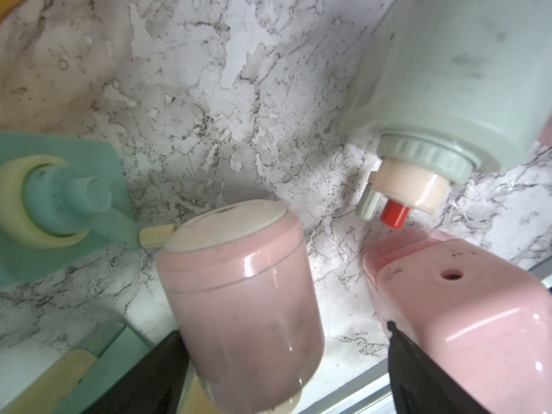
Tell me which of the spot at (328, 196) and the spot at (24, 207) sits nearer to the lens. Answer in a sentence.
Of the spot at (328, 196) and the spot at (24, 207), the lower depth value goes to the spot at (24, 207).

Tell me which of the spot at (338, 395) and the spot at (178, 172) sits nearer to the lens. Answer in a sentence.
Of the spot at (338, 395) and the spot at (178, 172), the lower depth value goes to the spot at (178, 172).

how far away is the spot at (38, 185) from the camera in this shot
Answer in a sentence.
The range from the camera to the spot at (38, 185) is 3.3 inches.

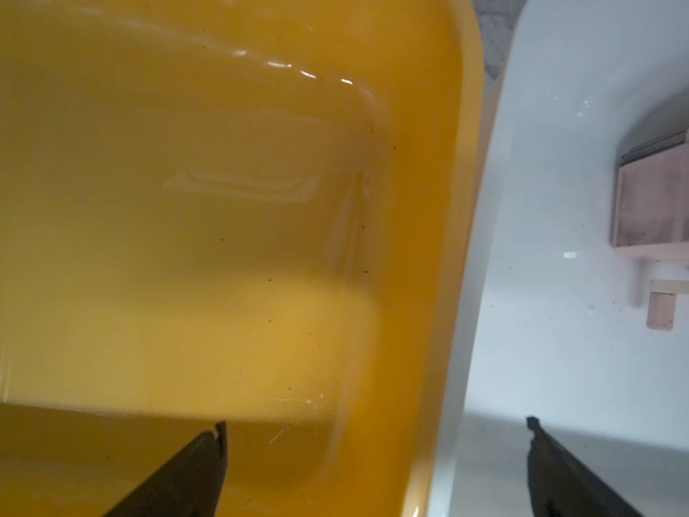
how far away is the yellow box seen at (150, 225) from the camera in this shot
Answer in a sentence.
The range from the camera to the yellow box seen at (150, 225) is 6.3 inches.

